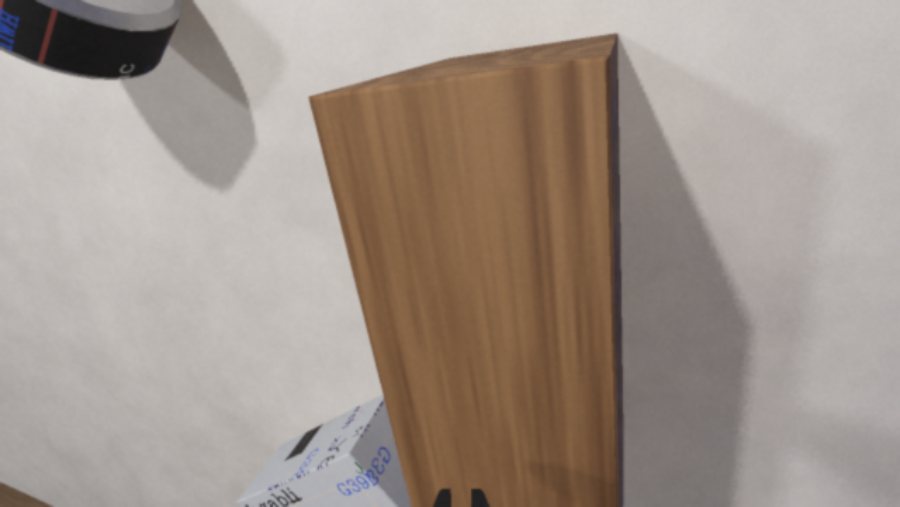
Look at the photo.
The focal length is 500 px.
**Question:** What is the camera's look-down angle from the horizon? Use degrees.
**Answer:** roughly 59 deg

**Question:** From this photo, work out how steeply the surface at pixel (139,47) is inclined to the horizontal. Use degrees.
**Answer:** roughly 89 deg

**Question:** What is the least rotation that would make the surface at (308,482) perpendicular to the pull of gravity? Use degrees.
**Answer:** roughly 1 deg

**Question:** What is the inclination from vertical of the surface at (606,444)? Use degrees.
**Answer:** roughly 89 deg

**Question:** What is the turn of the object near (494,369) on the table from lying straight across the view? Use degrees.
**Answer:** roughly 81 deg

